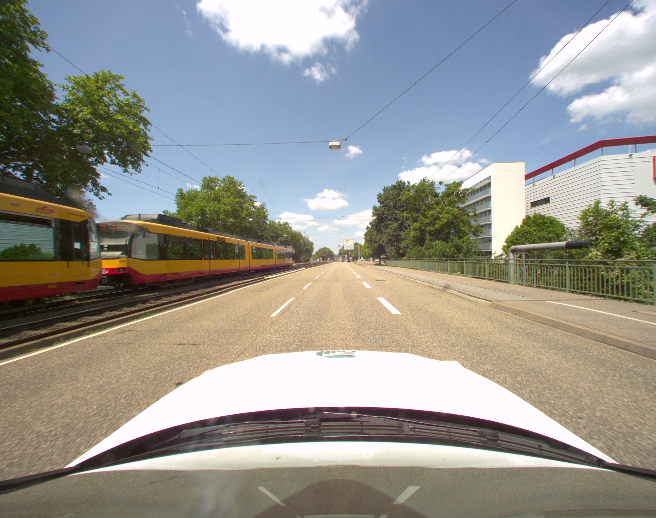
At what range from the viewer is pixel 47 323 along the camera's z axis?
6466 millimetres

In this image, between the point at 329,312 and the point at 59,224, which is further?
the point at 59,224

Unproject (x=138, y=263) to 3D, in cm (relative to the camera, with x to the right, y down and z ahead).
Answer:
(-914, 27, 1157)

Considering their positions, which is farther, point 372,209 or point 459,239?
point 372,209

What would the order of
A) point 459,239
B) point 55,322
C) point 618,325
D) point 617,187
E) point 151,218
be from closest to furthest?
point 618,325
point 55,322
point 151,218
point 459,239
point 617,187

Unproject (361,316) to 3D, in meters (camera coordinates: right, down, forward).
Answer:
(0.75, 1.53, 6.44)

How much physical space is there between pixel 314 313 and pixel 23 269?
8154 millimetres

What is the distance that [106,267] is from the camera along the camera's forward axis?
934 cm

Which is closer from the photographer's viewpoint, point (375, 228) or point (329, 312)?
point (329, 312)

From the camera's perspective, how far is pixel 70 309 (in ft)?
25.6

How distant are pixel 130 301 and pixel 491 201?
2819 inches

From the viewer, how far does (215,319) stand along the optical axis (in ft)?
20.8

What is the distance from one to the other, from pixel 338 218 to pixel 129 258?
31.0 metres

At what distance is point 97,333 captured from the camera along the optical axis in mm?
4999

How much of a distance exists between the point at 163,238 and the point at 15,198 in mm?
5859

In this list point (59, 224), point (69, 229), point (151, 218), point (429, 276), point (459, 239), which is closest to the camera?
point (69, 229)

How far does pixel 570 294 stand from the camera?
837 centimetres

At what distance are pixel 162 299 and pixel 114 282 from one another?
175 centimetres

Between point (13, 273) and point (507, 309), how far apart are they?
44.4ft

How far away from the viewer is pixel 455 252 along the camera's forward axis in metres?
30.4

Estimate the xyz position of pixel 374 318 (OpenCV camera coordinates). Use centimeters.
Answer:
(107, 152, 624)

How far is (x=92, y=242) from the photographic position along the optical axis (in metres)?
8.72

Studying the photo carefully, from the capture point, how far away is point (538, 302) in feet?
23.2
